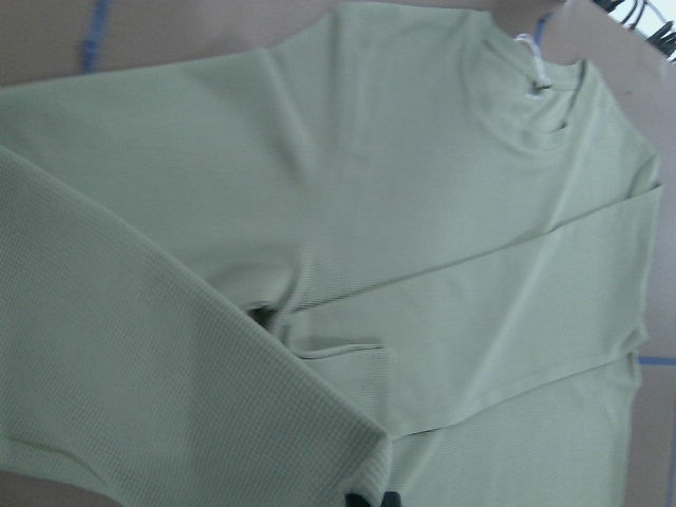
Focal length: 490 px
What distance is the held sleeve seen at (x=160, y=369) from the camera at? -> 21.1cm
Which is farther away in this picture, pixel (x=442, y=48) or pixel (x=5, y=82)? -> pixel (x=442, y=48)
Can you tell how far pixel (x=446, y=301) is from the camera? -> 43.2cm
